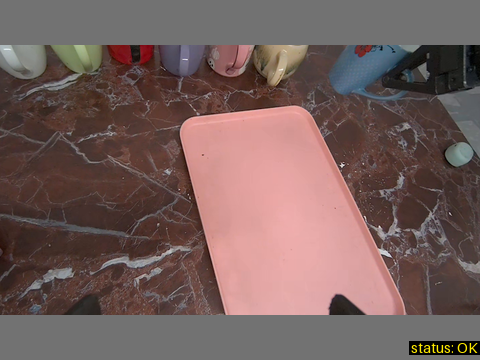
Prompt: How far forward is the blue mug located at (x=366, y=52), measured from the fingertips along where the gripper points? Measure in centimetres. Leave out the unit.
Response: 30.9

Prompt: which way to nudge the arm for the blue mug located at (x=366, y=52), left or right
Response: right

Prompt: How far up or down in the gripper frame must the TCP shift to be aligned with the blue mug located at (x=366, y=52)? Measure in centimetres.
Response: up by 9.5

